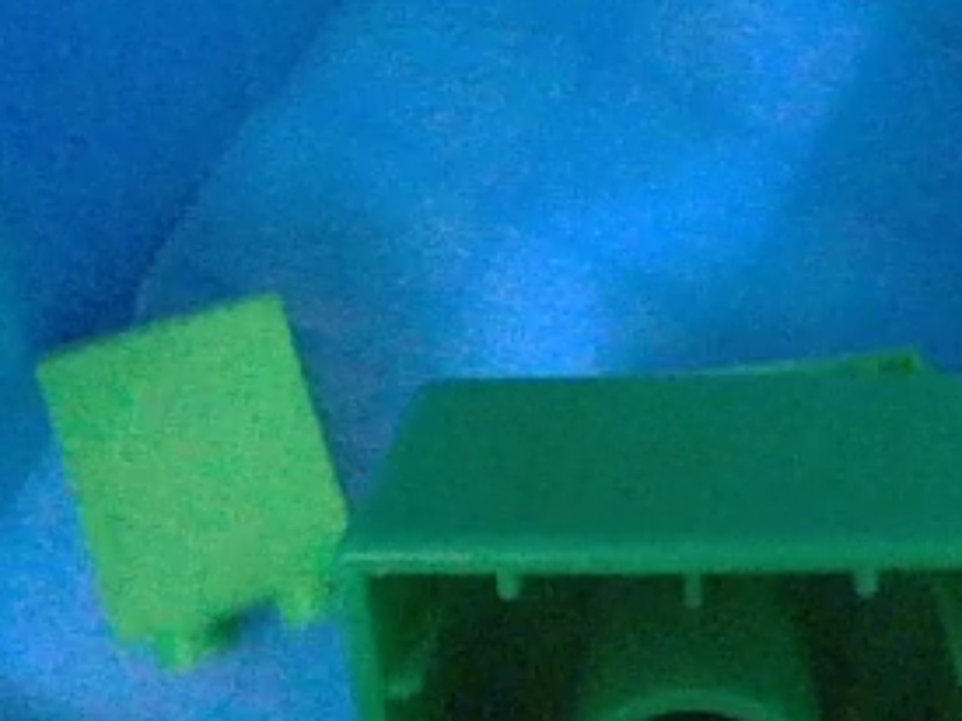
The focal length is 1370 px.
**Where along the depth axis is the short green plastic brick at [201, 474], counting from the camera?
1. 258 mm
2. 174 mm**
2

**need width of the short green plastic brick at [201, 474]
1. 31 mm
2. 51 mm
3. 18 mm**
1

